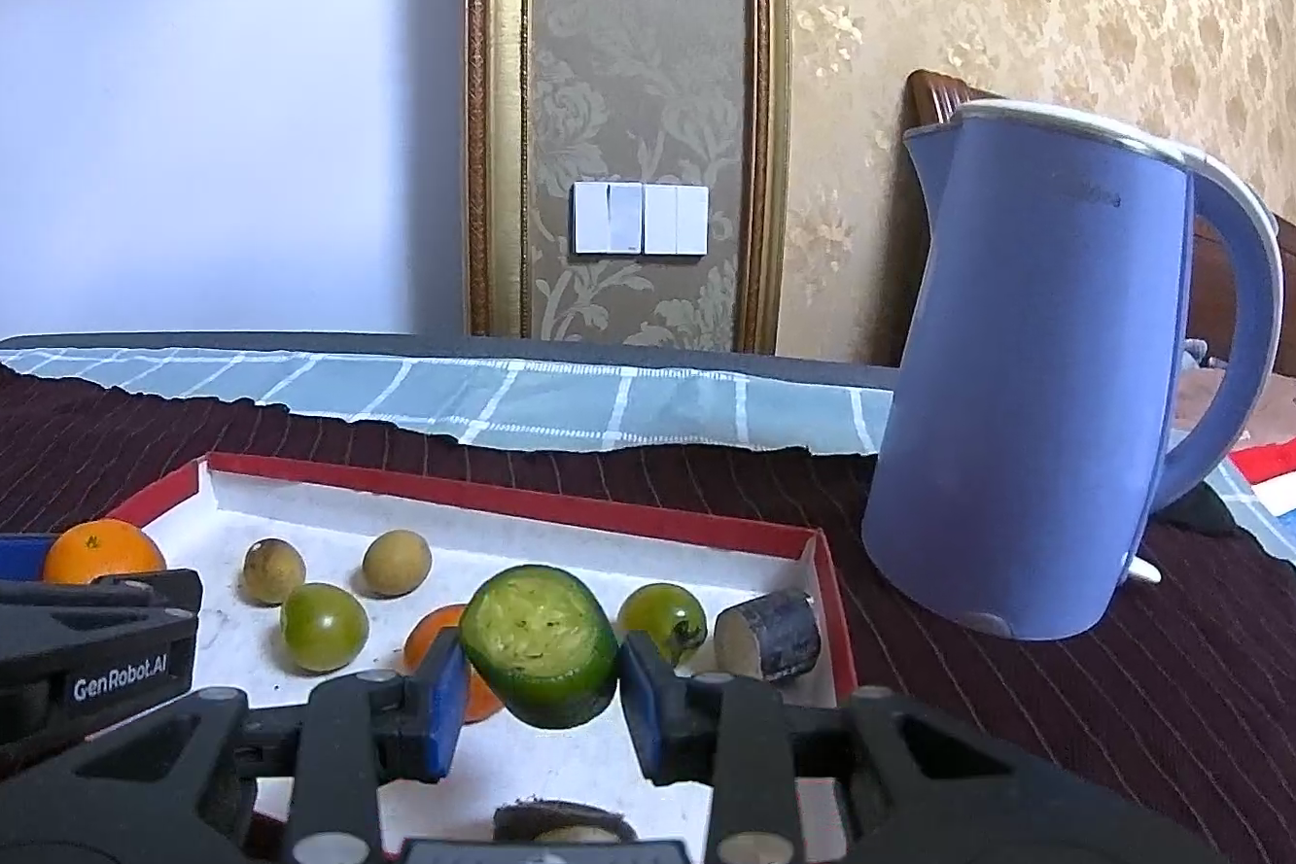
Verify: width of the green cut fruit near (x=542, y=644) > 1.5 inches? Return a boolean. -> false
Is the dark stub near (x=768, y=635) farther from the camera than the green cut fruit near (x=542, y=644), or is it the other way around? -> dark stub
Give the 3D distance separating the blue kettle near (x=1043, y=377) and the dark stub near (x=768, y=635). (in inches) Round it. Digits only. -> 6
